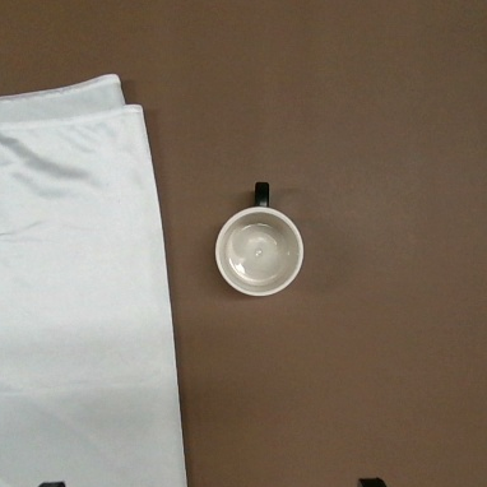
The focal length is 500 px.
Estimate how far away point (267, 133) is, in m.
0.601
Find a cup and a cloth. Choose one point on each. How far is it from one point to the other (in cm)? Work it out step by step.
Cup: pixel (259, 245), depth ≈ 61.1 cm
Cloth: pixel (7, 356), depth ≈ 63.1 cm
Offset across the image ≈ 35.3 cm
Depth offset = 63.1 - 61.1 = 2.0 cm
Distance = √(offset across the image² + depth offset²) = √(35.3² + 2.0²) = 35.4 cm
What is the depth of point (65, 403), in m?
0.636
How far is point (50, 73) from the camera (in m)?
0.597
